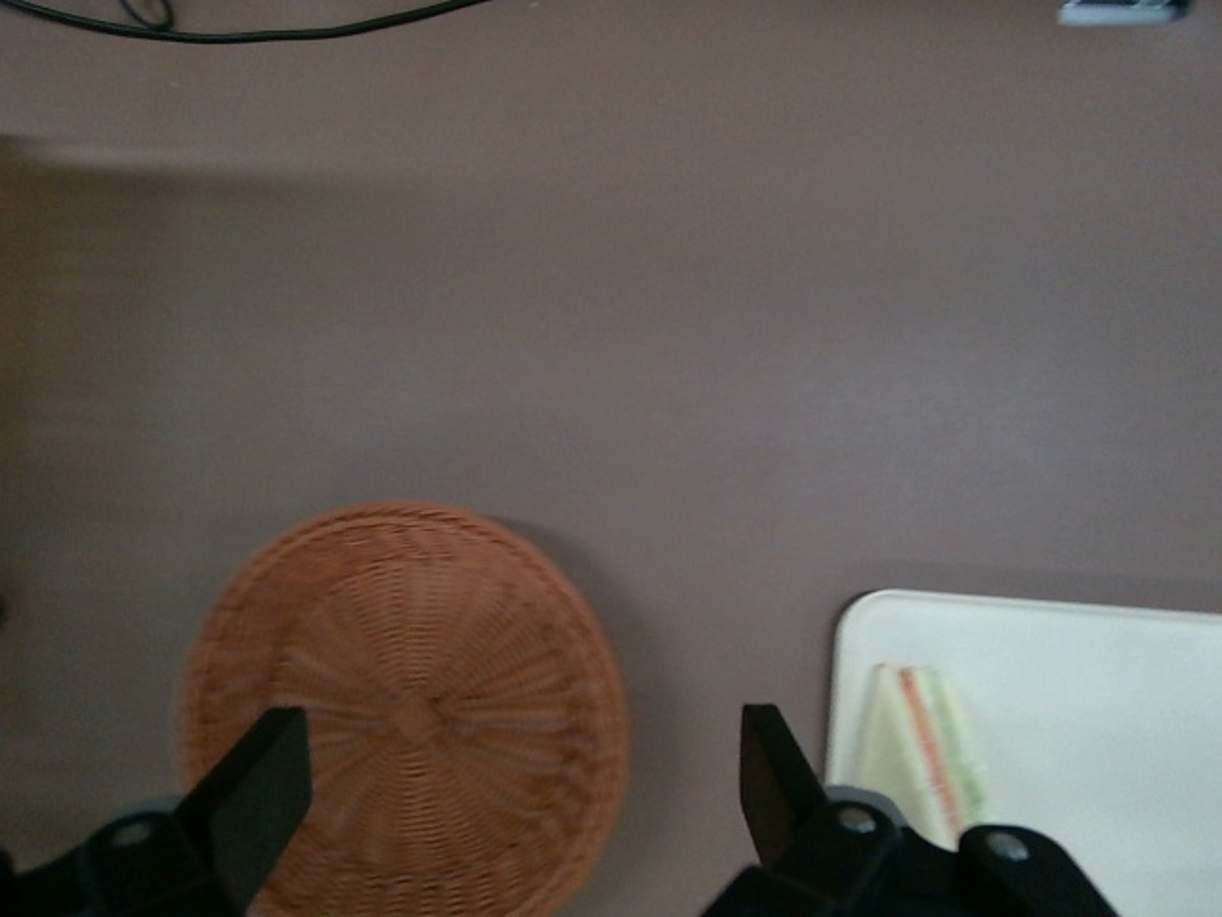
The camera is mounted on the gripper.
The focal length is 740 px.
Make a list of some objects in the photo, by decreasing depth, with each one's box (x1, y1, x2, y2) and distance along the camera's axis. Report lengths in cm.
- brown wicker basket: [179, 502, 628, 917], 50.5 cm
- white tray: [827, 590, 1222, 917], 48.0 cm

